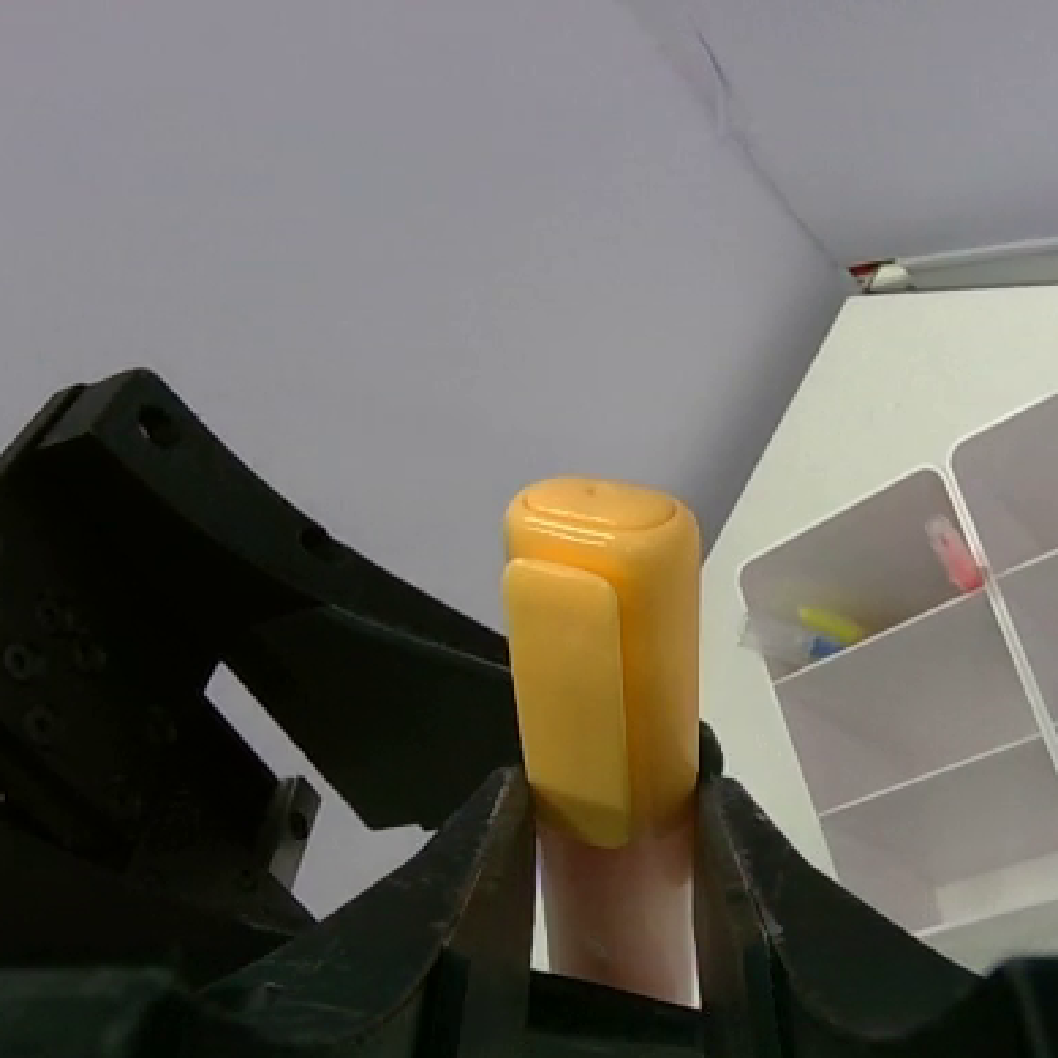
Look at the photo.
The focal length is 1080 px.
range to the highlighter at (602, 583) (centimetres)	11.7
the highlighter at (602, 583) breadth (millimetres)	22
